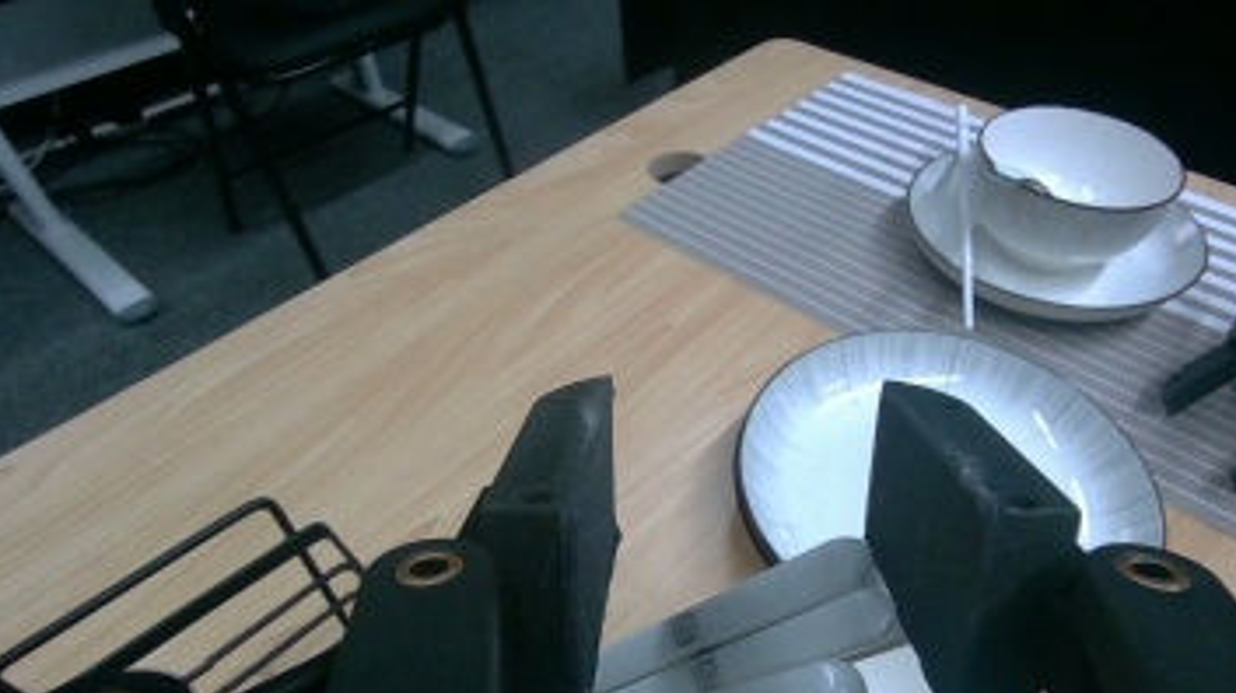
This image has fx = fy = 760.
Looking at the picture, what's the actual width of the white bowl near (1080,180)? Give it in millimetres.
114
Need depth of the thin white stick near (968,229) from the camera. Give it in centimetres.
45.3
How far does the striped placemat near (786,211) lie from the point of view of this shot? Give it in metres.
0.527
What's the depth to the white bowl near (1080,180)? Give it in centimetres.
47.7
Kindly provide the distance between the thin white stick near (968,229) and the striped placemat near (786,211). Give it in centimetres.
12.7
